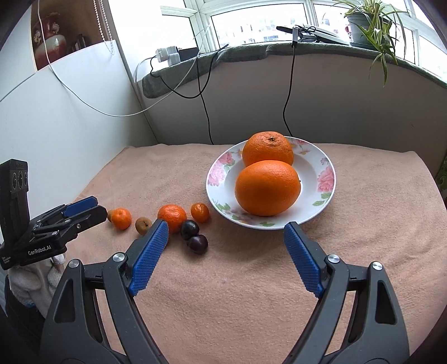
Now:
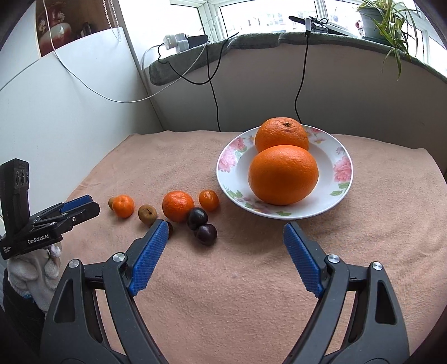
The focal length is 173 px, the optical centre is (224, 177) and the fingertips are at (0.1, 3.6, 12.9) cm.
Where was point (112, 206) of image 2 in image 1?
[111, 218]
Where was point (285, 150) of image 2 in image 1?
[268, 166]
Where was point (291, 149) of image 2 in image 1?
[273, 165]
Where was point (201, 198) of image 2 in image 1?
[193, 211]
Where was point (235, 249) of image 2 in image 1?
[225, 257]
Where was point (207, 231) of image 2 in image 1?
[198, 241]
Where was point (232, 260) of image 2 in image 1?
[222, 267]
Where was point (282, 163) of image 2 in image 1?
[264, 178]
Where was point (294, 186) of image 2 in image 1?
[276, 199]
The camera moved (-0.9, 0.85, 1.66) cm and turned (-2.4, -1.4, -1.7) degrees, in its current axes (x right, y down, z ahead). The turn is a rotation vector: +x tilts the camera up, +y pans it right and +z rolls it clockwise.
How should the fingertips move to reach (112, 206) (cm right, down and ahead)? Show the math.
Match in image 1: (111, 218)
Lens distortion: too large to triangulate
Depth ≈ 22.9 cm
Right of the camera ≈ -17.7 cm
Down from the camera ≈ 4.6 cm
Offset = (right, down, depth) − fingertips = (-17.7, 4.6, 22.9) − (0.1, 3.6, 12.9) = (-17.8, 1.0, 10.0) cm
Is that point where the fingertips would close? no
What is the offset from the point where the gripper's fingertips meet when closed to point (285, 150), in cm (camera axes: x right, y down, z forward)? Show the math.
Match in image 1: (268, 166)
Lens distortion: too large to triangulate
Depth ≈ 16.0 cm
Right of the camera ≈ 6.0 cm
Down from the camera ≈ -2.6 cm
Offset = (right, down, depth) − fingertips = (6.0, -2.6, 16.0) − (0.1, 3.6, 12.9) = (5.9, -6.2, 3.1) cm
Is that point where the fingertips would close? no
